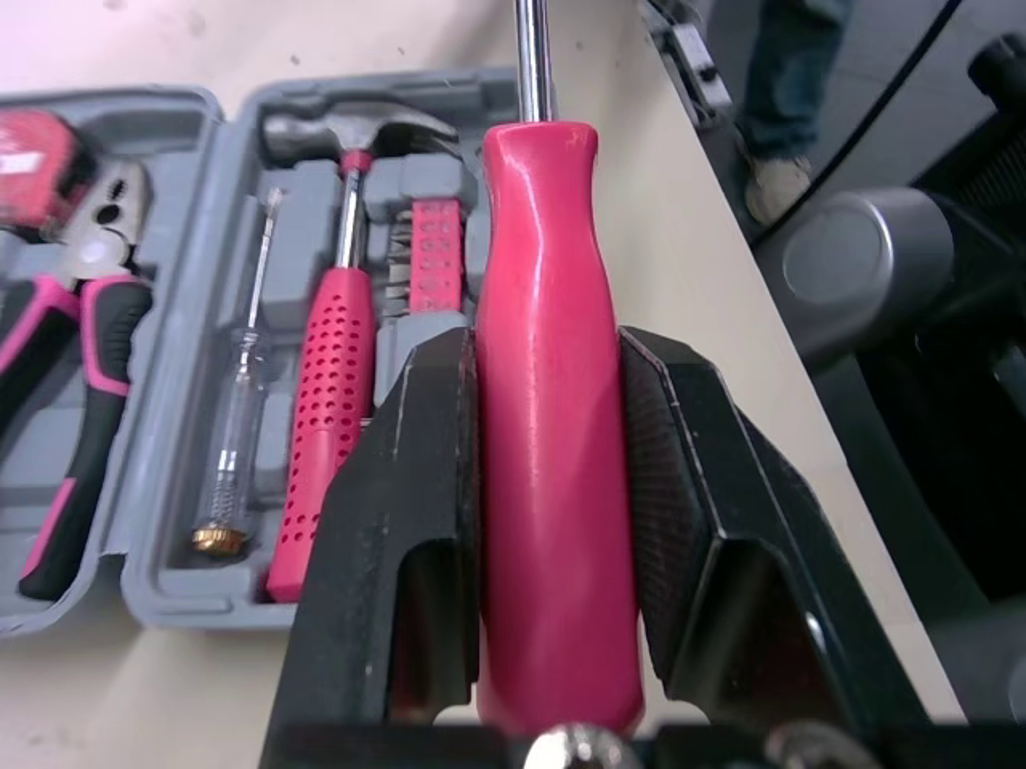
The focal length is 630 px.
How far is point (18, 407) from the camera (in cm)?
19.0
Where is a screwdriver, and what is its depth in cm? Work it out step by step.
Pixel: (552, 241)
Edges: (477, 368), (619, 366)
Size in pixels = √((619 − 477)² + (368 − 366)²) = 142 px
True size ≈ 1.9 cm
Depth = focal length × true size / size in pixels = 630 × 1.9 / 142 = 8.4 cm
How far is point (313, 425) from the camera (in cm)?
17.5
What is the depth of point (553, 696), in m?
0.07
